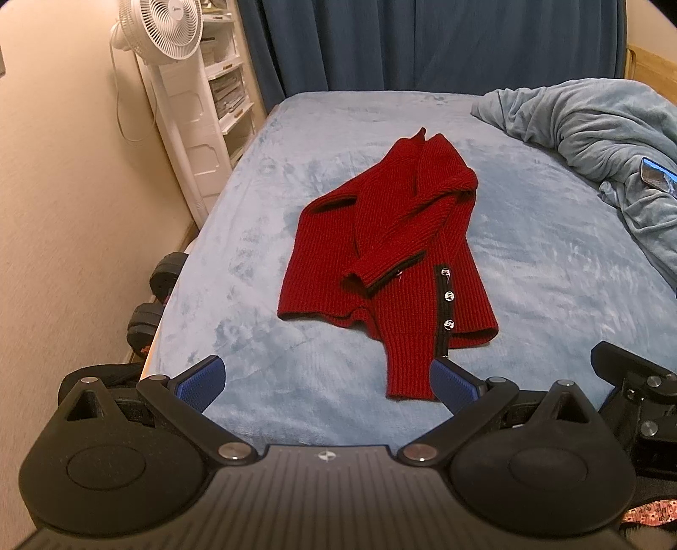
Which one is closer to the lens, pixel (189, 76) or pixel (157, 490), in this image? Reply in plain English.
Answer:
Pixel (157, 490) is closer.
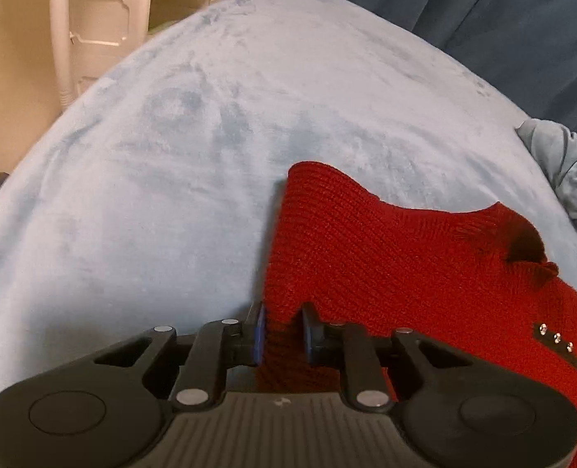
Which one is closer to the lens, pixel (99, 422) or pixel (120, 184), in this image? Reply in plain English.
Answer:
Pixel (99, 422) is closer.
